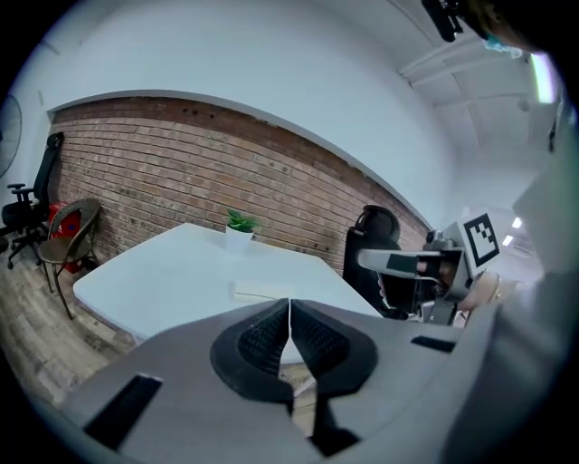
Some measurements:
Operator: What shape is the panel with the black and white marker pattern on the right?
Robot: It is roughly square.
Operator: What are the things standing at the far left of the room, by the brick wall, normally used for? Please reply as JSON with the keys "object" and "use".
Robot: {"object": "chairs", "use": "sitting on"}
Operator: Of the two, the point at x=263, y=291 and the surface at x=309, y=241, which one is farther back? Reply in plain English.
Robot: I think the surface at x=309, y=241.
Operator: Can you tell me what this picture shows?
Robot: A wide-angle view past a gripper's black fingers shows a white table with a small potted plant on it, in a room with a brick wall, several chairs and another device on the right.
